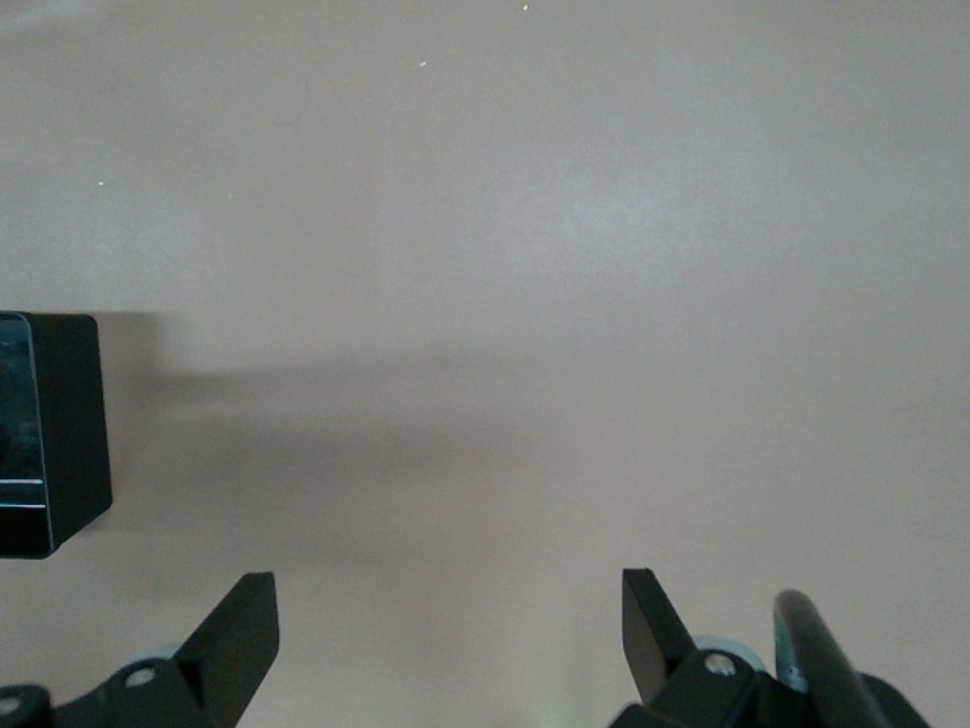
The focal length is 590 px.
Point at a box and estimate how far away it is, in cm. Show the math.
Location: (62, 442)
Edges: (56, 314), (56, 551)
Apparent size = 551 − 314 = 237 px
Physical size ≈ 23.1 cm
Depth = focal length × physical size / apparent size = 590 × 23.1 / 237 = 57.5 cm
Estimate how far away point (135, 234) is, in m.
0.620
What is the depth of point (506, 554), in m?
0.658
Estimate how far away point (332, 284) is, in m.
0.620
